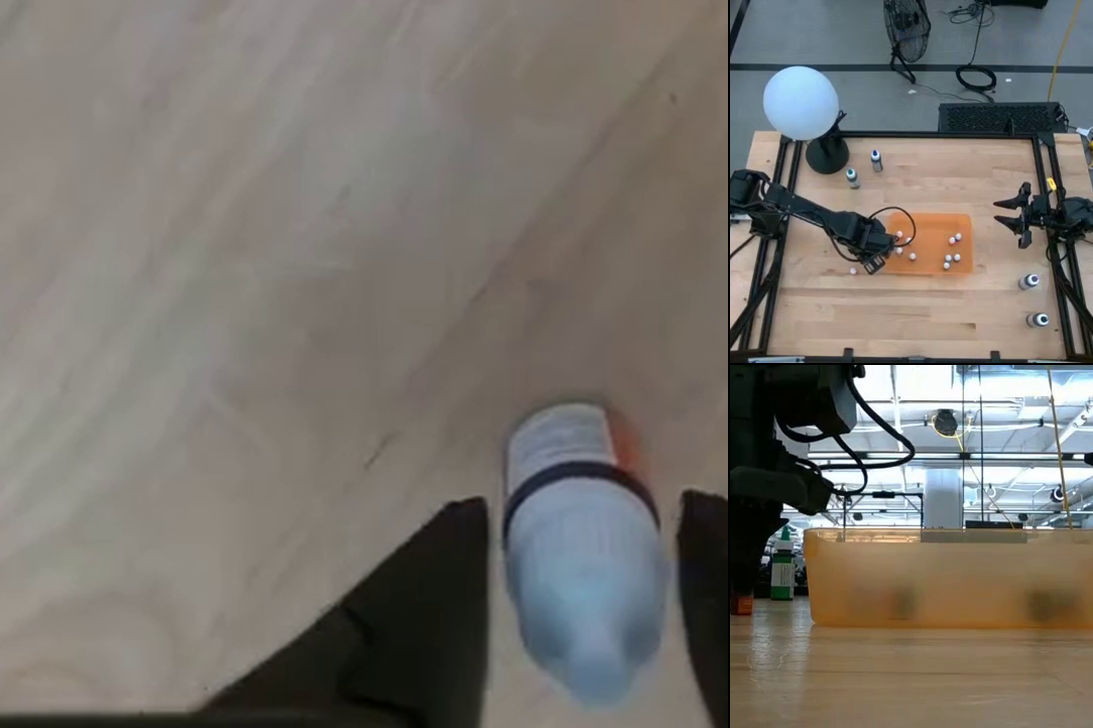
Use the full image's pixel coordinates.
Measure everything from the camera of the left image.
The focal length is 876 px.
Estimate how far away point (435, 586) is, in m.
0.08
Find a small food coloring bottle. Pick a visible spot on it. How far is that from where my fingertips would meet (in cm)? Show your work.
Where the fingertips would meet: at (576, 517), depth ≈ 11.0 cm
Small food coloring bottle: at (581, 543), depth ≈ 9.3 cm
Ahead = object depth - fingertip depth = 9.3 - 11.0 = -1.7 cm
Right of the fingertips ≈ -0.1 cm
Down from the fingertips ≈ 0.0 cm
Total distance = √(ahead² + right² + down²) = √((-1.7)² + (-0.1)² + 0.0²) = 1.7 cm
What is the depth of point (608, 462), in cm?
10.5
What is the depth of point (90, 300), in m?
0.12
